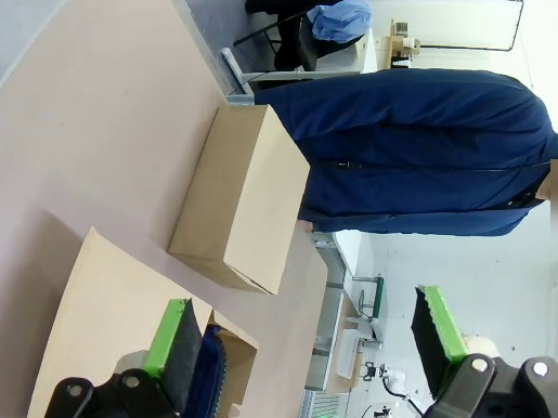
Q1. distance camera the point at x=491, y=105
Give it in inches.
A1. 27.7 in

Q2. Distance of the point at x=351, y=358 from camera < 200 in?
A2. yes

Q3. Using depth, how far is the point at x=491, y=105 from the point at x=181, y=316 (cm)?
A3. 78.6 cm

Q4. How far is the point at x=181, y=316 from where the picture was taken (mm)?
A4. 121 mm

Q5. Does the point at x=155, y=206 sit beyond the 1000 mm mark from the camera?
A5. no

